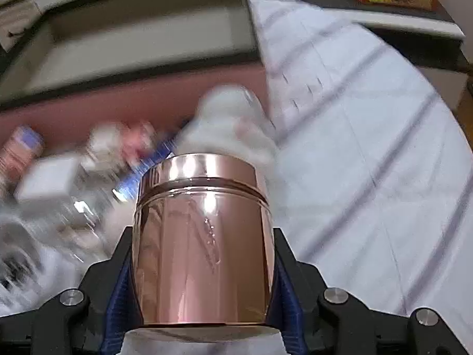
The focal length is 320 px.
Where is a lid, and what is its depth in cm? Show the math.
Position in the image: (202, 171)
Edge pixels: (141, 180), (258, 176)
Size in pixels = √((258 - 141)² + (180 - 176)²) = 117 px
Real size ≈ 3.9 cm
Distance = focal length · real size / size in pixels = 320 · 3.9 / 117 = 10.7 cm
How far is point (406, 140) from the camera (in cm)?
19.1
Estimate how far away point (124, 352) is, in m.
0.143
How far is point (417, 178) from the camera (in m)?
0.170
